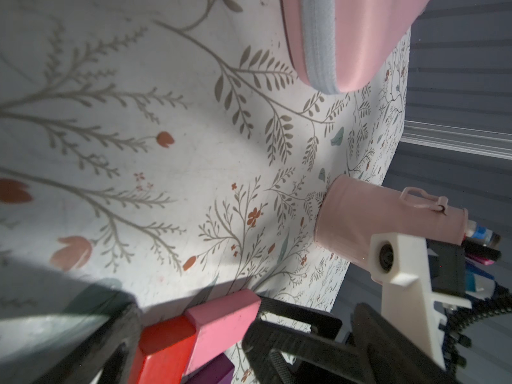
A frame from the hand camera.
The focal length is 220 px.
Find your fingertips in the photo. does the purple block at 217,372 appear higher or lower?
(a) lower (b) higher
(a)

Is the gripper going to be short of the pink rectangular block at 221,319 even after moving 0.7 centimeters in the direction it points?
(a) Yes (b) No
(a)

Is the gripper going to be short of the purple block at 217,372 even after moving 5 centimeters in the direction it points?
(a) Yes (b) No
(b)

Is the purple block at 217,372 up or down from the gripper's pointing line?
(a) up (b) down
(b)

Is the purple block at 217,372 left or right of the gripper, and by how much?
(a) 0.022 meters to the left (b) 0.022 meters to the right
(a)

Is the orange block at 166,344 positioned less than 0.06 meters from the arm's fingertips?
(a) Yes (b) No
(a)

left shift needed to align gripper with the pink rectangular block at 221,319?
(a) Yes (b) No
(a)

